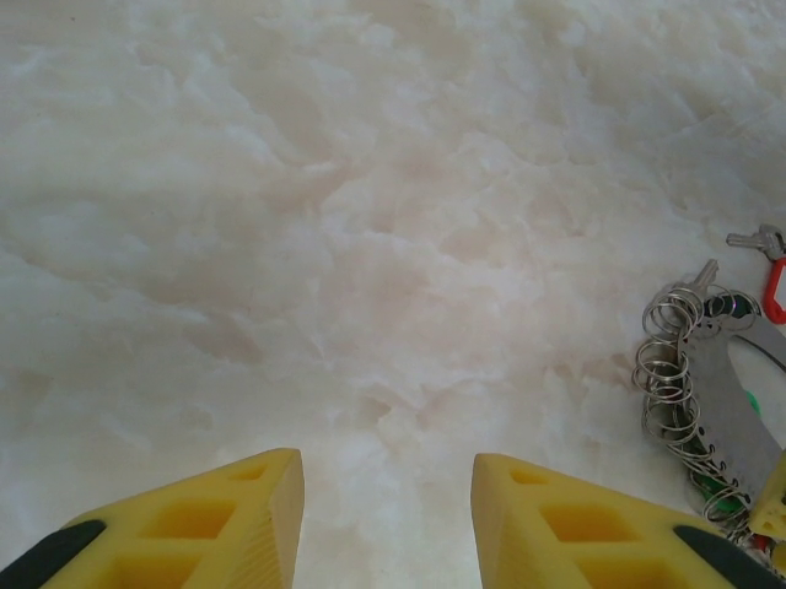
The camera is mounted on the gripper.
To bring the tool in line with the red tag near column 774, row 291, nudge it right.
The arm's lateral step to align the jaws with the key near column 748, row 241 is nine inches to the right.
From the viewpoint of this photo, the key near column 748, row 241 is twelve inches away.
